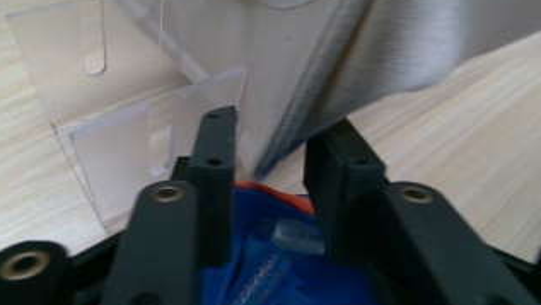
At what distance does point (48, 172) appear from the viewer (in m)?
0.17

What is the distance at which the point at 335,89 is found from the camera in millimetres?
92

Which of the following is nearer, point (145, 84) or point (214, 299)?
point (214, 299)

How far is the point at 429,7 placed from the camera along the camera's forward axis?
74 millimetres

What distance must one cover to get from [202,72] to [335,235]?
0.10 meters

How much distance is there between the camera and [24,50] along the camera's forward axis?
0.14m

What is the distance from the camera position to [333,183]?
0.09m

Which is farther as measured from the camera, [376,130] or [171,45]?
[376,130]

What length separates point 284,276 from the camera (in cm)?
13.3

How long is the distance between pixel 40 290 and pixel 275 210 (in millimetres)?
86

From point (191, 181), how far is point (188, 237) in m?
0.02

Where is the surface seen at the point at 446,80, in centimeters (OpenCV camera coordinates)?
(12.5, -5.1, 27.0)

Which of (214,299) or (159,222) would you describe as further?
(214,299)

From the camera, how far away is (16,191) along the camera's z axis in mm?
161

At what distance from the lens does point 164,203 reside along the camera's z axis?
71 millimetres

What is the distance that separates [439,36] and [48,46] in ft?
0.48

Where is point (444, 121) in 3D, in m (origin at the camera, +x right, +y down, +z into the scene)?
(0.112, -0.020, 0.245)

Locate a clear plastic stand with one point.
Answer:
(116, 96)
